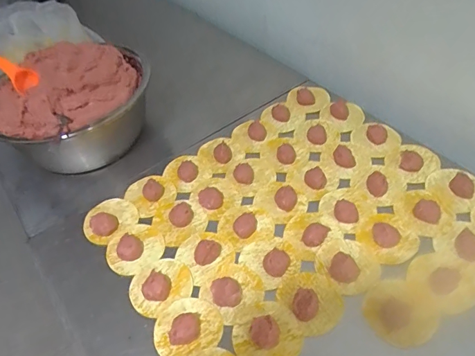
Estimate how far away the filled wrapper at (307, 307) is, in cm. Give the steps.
Opposite edges: (292, 275), (333, 327)
True size ≈ 8.3 cm
Apparent size = √((333 − 292)² + (327 − 275)²) = 66 px
Focal length ≈ 410 px
Depth = focal length × true size ÷ apparent size = 410 × 8.3 ÷ 66 = 51.6 cm
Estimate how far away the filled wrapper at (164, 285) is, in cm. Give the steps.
Opposite edges: (132, 305), (189, 268)
True size ≈ 9.0 cm
Apparent size = √((189 − 132)² + (305 − 268)²) = 68 px
Depth = focal length × true size ÷ apparent size = 410 × 9.0 ÷ 68 = 54.3 cm
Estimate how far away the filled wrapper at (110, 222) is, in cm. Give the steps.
Opposite edges: (85, 237), (132, 203)
True size ≈ 8.9 cm
Apparent size = √((132 − 85)² + (237 − 203)²) = 58 px
Depth = focal length × true size ÷ apparent size = 410 × 8.9 ÷ 58 = 62.9 cm
